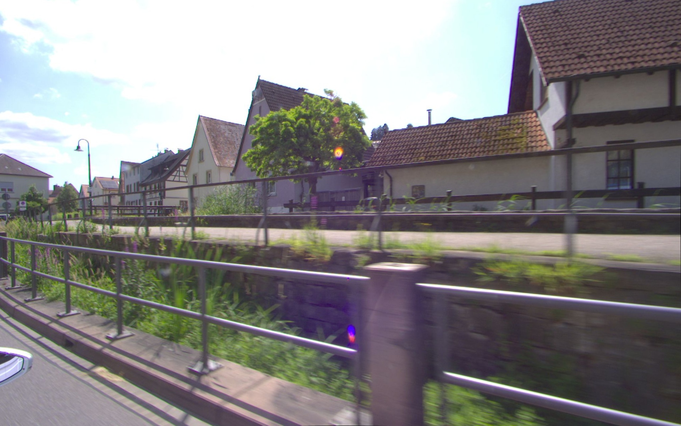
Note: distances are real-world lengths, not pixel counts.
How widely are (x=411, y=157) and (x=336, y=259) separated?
10.2 meters

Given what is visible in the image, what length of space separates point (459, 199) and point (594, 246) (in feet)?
24.7

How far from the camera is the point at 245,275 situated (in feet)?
17.2

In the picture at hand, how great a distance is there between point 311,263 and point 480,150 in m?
10.1

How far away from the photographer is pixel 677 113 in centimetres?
907

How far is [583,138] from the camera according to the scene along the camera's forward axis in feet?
35.2

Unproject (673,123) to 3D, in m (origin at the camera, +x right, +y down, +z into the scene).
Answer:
(9.60, -2.65, 10.04)

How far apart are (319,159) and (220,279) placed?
37.4 ft

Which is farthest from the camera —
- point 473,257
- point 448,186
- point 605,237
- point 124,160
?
point 124,160

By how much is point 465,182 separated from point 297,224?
293 inches

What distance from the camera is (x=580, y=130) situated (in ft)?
35.2

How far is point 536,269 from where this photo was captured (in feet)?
9.78

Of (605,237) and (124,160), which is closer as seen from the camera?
(605,237)

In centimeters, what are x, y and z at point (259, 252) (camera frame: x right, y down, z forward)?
(-121, 47, 515)

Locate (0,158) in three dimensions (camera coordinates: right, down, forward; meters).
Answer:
(-58.87, -10.06, 60.25)

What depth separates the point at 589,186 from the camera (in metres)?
10.7

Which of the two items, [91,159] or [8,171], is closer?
[91,159]

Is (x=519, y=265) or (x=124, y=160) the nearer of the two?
(x=519, y=265)

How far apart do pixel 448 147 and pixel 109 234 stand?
1142 centimetres

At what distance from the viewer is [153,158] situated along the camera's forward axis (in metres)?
61.2

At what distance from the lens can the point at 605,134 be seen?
10541 mm

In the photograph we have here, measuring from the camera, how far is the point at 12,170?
59712 mm

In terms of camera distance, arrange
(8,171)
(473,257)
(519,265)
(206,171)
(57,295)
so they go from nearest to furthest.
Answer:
(519,265) < (473,257) < (57,295) < (206,171) < (8,171)
